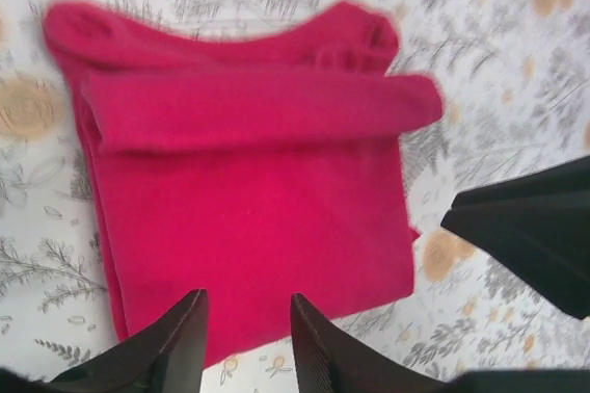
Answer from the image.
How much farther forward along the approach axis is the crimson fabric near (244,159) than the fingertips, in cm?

10.2 centimetres

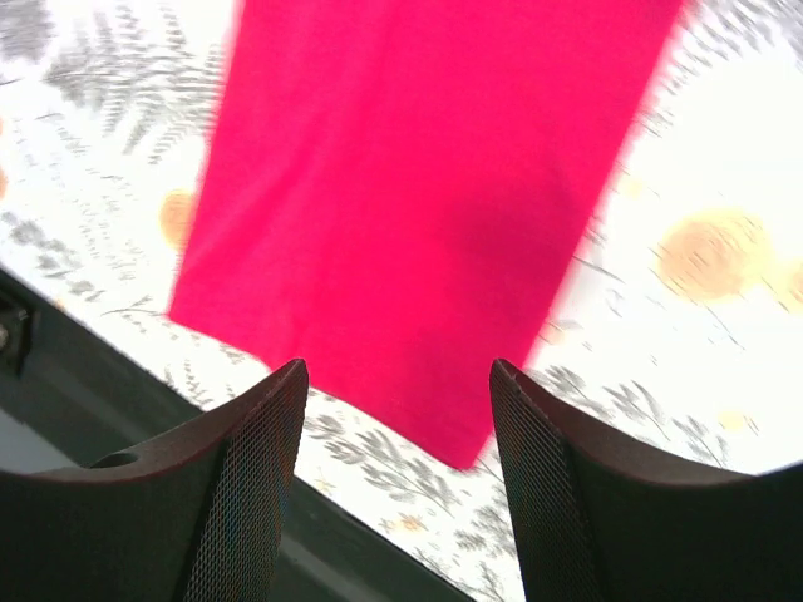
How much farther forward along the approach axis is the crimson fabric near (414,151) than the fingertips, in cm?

13.2 centimetres

